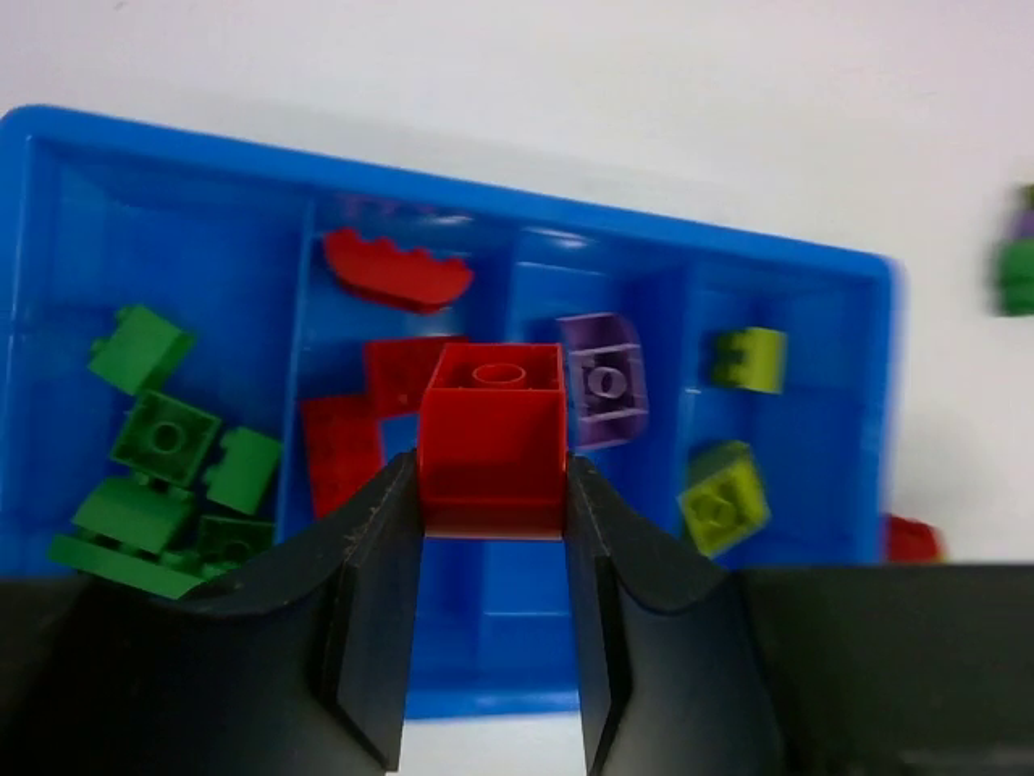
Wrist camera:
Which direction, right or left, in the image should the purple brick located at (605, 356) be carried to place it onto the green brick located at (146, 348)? left
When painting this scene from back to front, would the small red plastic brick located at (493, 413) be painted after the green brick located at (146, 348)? yes
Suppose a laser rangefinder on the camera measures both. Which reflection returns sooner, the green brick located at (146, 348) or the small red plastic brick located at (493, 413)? the small red plastic brick
